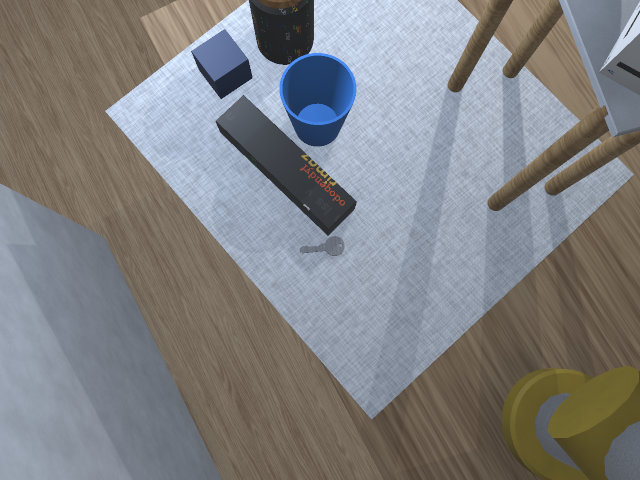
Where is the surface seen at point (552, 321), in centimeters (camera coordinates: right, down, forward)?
(26.6, 9.3, 65.3)

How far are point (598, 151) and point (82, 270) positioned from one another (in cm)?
92.6

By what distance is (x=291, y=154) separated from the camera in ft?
2.12

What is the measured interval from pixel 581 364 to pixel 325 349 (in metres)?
0.29

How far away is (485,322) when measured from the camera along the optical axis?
2.138 feet

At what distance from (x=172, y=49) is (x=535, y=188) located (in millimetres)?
476

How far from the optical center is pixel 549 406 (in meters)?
0.58

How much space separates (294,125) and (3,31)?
1.24m

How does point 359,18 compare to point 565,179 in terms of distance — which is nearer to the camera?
point 565,179

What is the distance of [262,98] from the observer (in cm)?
69.7

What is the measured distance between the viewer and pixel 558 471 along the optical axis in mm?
590

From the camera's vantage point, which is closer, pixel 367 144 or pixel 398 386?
pixel 398 386

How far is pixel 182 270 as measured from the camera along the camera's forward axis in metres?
1.38

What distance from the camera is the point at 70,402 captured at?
2.531ft

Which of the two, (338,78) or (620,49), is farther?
(338,78)

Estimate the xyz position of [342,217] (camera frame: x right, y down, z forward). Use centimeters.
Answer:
(2.5, -2.5, 64.2)

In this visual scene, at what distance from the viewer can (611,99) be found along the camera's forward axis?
0.40 meters
